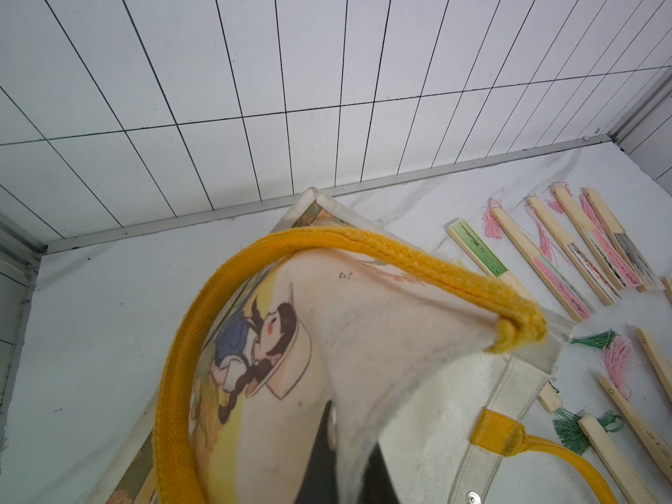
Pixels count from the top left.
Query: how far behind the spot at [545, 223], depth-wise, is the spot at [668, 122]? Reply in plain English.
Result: I'd say 12.0 cm.
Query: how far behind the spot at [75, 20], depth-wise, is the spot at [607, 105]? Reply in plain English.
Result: I'd say 34.0 cm.
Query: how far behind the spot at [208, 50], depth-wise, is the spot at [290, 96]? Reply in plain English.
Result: I'd say 6.6 cm.
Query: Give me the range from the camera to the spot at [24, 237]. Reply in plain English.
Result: I'd estimate 39.8 cm.
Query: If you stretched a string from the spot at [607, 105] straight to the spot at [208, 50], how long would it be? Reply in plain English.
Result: Approximately 78.2 cm.
